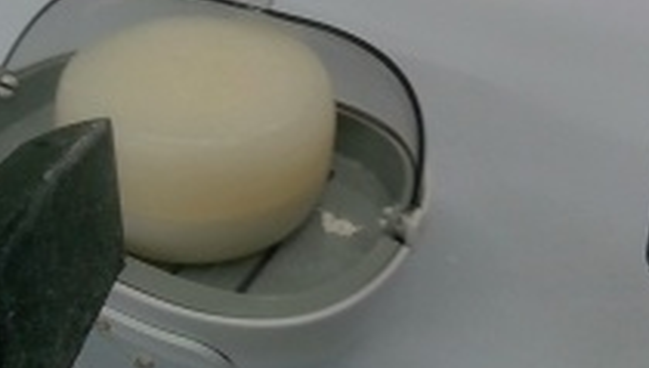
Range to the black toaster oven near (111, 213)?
Not in view

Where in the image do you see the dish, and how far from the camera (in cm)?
(282, 316), 15.2 cm

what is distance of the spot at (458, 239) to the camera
19.8 cm

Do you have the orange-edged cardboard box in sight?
No

